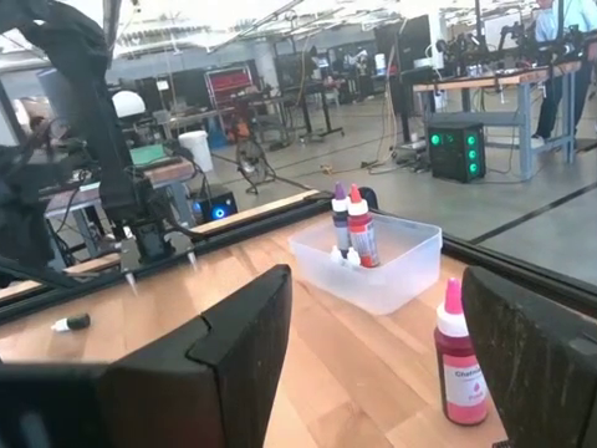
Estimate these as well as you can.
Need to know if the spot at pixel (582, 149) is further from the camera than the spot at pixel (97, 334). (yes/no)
Yes
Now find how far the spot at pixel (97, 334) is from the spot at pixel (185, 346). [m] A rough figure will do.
Best guess: 0.6 meters.
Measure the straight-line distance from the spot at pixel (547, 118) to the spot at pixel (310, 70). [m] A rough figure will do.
Close to 2.6 meters.
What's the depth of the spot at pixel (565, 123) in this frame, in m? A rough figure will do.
Roughly 3.4 meters from the viewpoint.
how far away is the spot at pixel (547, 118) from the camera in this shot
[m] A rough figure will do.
Its depth is about 3.4 meters.
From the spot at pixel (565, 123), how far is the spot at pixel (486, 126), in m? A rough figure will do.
Just about 0.8 meters.
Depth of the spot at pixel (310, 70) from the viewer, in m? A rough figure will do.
Somewhere near 4.7 meters.
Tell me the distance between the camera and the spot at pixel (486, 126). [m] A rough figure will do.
Looks like 3.3 meters.
